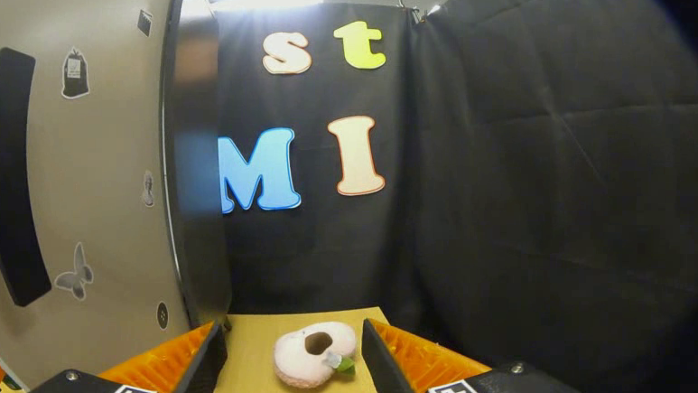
I'm trying to figure out if point x=496, y=277 or the pink plush toy at x=312, y=355 is closer to the camera. Which?
[A] the pink plush toy at x=312, y=355
[B] point x=496, y=277
[A] the pink plush toy at x=312, y=355
Which is the more distant of point x=467, y=40 and point x=189, y=252?
[A] point x=467, y=40
[B] point x=189, y=252
[A] point x=467, y=40
Find the distance between point x=416, y=217 and the camera.
[A] 198 centimetres
[B] 805 centimetres
[C] 98 centimetres
[D] 399 centimetres
[C] 98 centimetres
Estimate the camera's range to point x=162, y=39.
[A] 30 centimetres
[B] 62 centimetres
[A] 30 centimetres
Tell me the distance from the camera to point x=439, y=249.
[A] 53 centimetres
[B] 237 centimetres
[C] 88 centimetres
[D] 144 centimetres
[C] 88 centimetres
